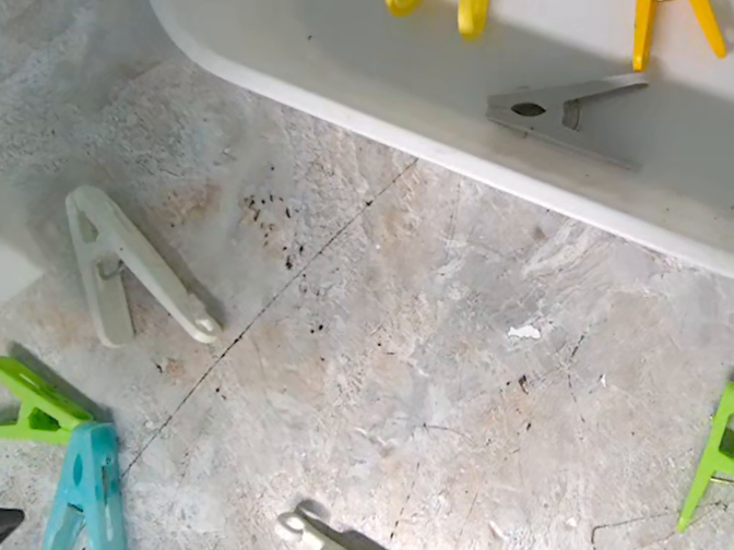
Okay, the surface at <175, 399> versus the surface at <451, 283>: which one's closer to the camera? surface at <451, 283>
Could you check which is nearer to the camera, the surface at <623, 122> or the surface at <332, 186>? surface at <623, 122>
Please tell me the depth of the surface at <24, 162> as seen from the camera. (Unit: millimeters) 346
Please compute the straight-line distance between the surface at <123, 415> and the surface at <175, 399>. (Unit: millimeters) 23
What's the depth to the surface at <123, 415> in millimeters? 326
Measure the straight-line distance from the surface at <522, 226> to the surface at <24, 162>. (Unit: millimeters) 210
